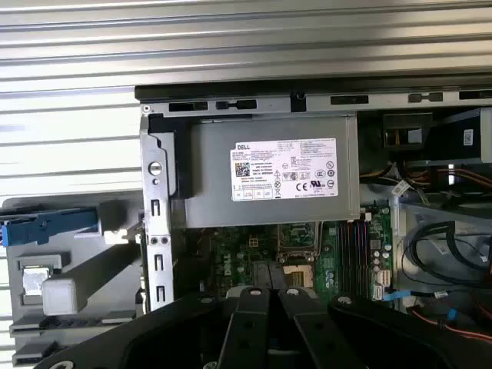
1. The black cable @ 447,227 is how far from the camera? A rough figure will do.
approximately 37 centimeters
